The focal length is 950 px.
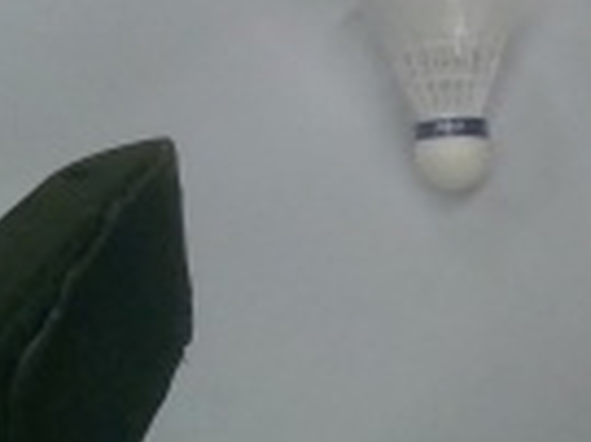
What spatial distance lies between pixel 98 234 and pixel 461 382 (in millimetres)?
245

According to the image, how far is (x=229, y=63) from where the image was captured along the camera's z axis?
1.100 feet

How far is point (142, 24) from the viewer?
33.6cm

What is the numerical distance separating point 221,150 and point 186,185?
17 mm

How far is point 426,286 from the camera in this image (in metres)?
0.32

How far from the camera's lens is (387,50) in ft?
1.04

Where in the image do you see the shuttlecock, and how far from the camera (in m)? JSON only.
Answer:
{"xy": [448, 59], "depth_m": 0.309}

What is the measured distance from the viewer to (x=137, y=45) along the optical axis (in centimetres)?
33.3

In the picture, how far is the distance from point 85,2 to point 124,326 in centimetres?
27.4

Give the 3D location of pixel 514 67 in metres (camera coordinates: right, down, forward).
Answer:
(0.083, -0.058, 0.350)

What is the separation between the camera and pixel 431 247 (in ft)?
1.06

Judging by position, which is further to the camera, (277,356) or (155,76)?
(155,76)

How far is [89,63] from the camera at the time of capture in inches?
12.95

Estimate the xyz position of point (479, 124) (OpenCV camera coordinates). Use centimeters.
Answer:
(6.2, -3.2, 31.2)

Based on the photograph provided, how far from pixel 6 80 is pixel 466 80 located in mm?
149

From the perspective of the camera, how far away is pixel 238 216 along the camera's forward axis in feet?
1.04
